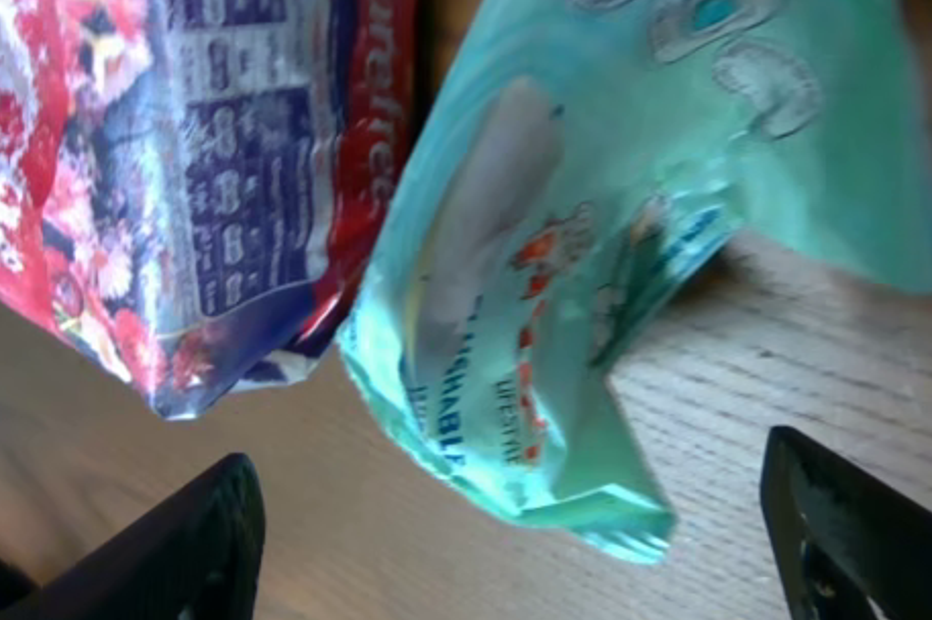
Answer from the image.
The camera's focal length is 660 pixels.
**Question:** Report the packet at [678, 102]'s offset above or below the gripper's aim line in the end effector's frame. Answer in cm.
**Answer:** You'd move 5.5 centimeters up.

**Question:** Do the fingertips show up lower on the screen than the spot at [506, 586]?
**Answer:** No.

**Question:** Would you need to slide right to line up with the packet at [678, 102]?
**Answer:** Yes.

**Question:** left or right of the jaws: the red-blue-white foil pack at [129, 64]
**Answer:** Left for the red-blue-white foil pack at [129, 64].

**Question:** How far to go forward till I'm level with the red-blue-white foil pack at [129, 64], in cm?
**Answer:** 1.7 centimeters more.

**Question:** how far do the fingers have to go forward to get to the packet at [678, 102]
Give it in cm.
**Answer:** 0.7 centimeters from the fingertips.

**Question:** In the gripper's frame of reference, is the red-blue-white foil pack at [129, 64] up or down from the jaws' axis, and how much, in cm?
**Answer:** It's 5.8 centimeters up in the gripper's frame.

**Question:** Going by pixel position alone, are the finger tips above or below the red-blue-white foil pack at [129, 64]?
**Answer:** The finger tips appear below the red-blue-white foil pack at [129, 64] in the camera image.

